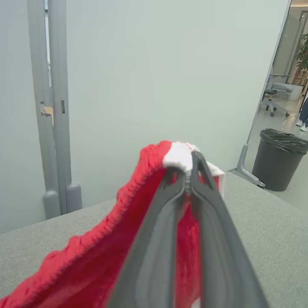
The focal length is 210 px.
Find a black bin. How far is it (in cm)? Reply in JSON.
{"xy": [279, 158], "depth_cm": 118.1}
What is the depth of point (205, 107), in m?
0.91
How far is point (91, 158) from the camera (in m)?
0.66
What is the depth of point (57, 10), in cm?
46.4
